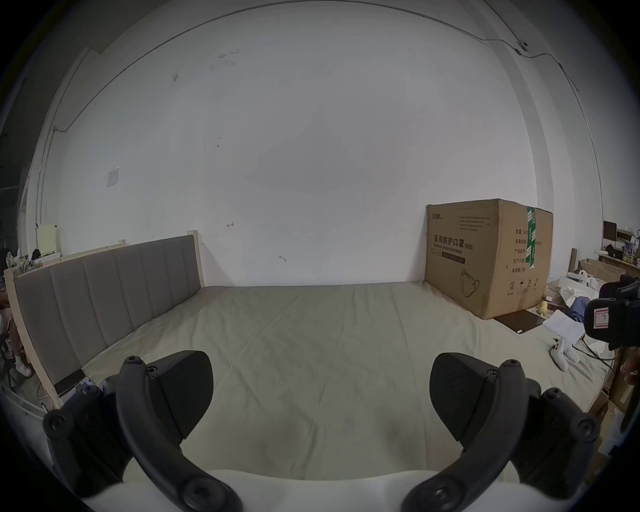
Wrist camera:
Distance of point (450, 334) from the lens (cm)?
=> 55.2 cm.
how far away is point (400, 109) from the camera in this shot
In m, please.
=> 0.990 m.
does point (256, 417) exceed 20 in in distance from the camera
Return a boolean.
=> False
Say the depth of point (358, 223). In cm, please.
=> 114.7 cm.
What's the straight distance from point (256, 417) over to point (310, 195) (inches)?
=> 42.0 in.
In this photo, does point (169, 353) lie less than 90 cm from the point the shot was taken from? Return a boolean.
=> True
